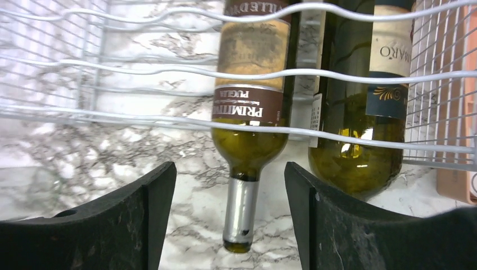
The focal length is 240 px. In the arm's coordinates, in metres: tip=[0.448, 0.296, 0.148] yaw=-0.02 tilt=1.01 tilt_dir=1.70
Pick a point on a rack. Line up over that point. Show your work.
Rack: pixel (58, 34)
Going straight down, the gripper lands at: (252, 166)
Error right in the image ≈ -0.290 m
Error up in the image ≈ 0.190 m
Image right, in the arm's axes = (cos(yaw), sin(yaw)) = (cos(-0.02), sin(-0.02)) = (1.000, -0.020)
Image up, in the arm's axes = (-sin(yaw), cos(yaw)) = (0.020, 1.000)
Move = error right * image right + error up * image up = -0.290 * (1.000, -0.020) + 0.190 * (0.020, 1.000) = (-0.286, 0.196) m
New position = tip + move = (0.448, 0.296) + (-0.286, 0.196) = (0.162, 0.492) m
Distance to move = sqrt((-0.286)^2 + 0.196^2) = 0.347 m
Lined up before moving (within 0.02 m)? 0.347 >= 0.02, so no
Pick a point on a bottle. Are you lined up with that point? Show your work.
Bottle: pixel (259, 44)
Going straight down, the gripper lands at: (252, 166)
Error right in the image ≈ 0.012 m
Error up in the image ≈ 0.098 m
Image right, in the arm's axes = (cos(yaw), sin(yaw)) = (cos(-0.02), sin(-0.02)) = (1.000, -0.020)
Image up, in the arm's axes = (-sin(yaw), cos(yaw)) = (0.020, 1.000)
Move = error right * image right + error up * image up = 0.012 * (1.000, -0.020) + 0.098 * (0.020, 1.000) = (0.014, 0.098) m
New position = tip + move = (0.448, 0.296) + (0.014, 0.098) = (0.462, 0.394) m
Distance to move = sqrt(0.014^2 + 0.098^2) = 0.099 m
Lined up (within 0.02 m)? 0.099 >= 0.02, so no
